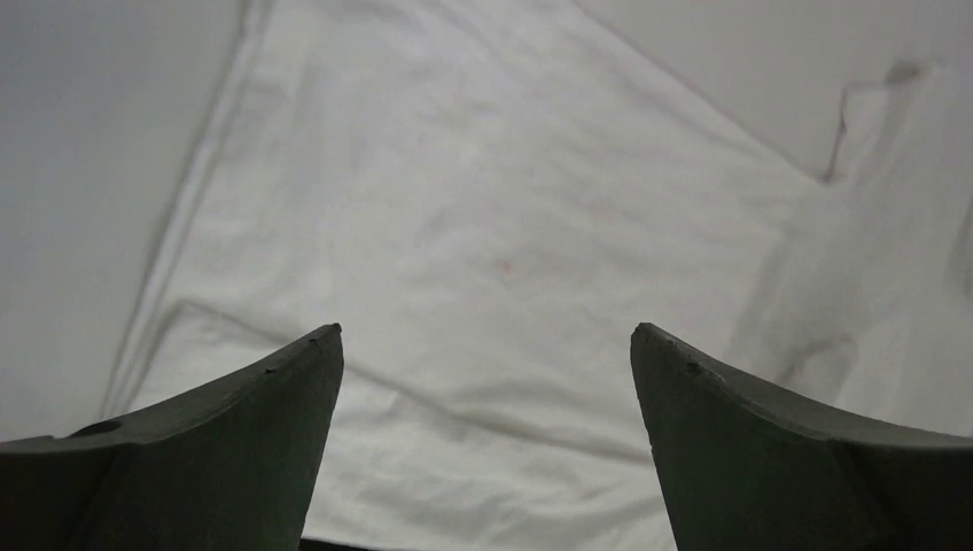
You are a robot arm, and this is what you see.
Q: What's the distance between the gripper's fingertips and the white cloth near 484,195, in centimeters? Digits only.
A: 15.9
